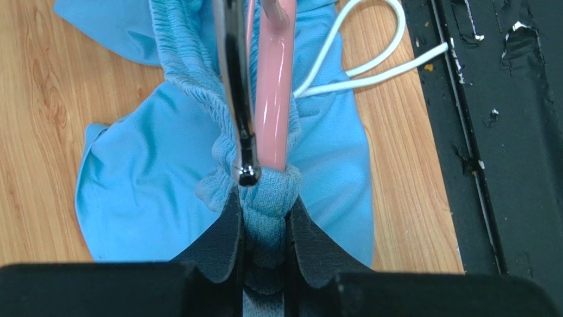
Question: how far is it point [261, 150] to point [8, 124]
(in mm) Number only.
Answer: 405

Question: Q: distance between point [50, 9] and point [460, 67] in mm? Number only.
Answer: 416

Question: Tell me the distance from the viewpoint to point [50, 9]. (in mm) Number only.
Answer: 368

